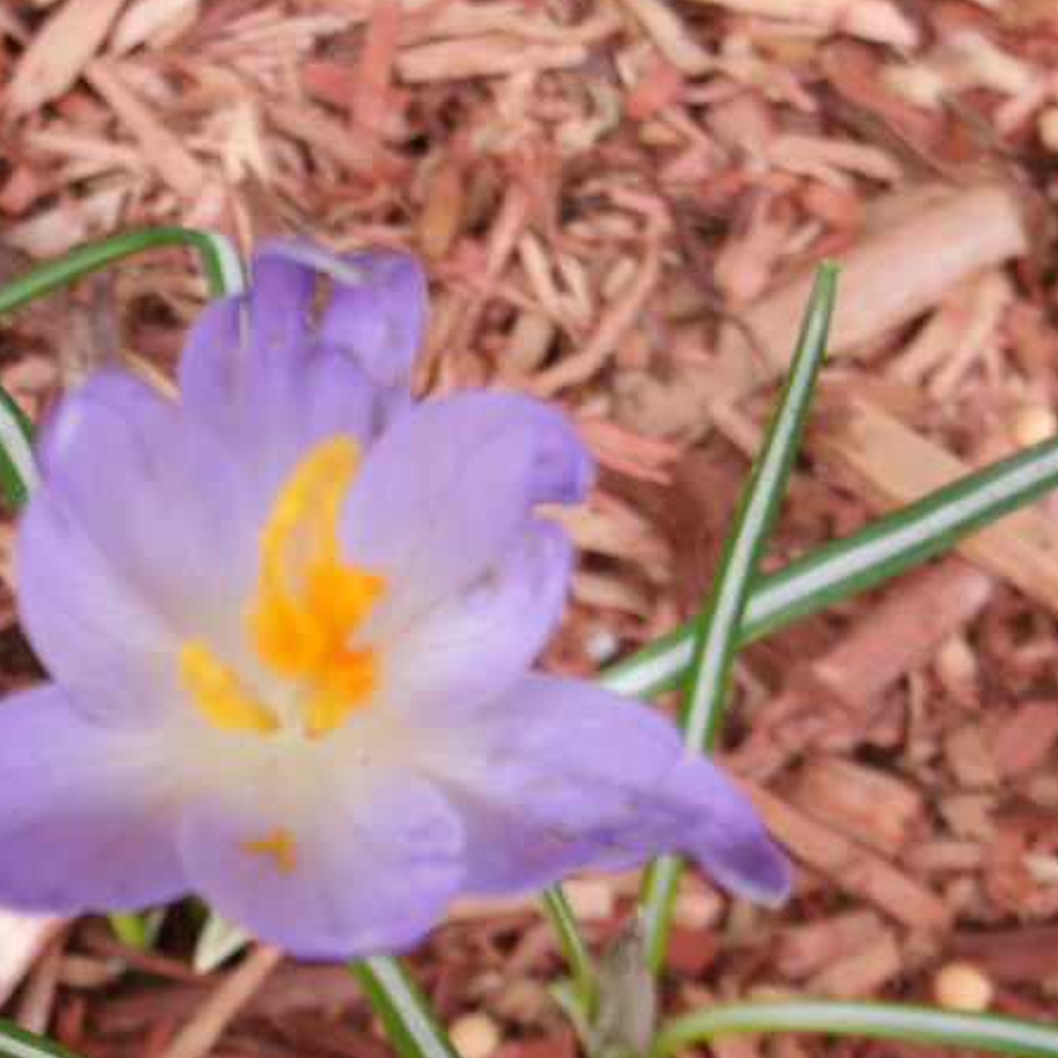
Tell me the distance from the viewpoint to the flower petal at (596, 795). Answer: 4.6 in.
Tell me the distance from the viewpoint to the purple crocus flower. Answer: 4.9 in.
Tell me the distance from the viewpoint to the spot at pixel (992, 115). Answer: 8.5 in.
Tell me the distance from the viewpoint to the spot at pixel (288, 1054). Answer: 7.5 in.
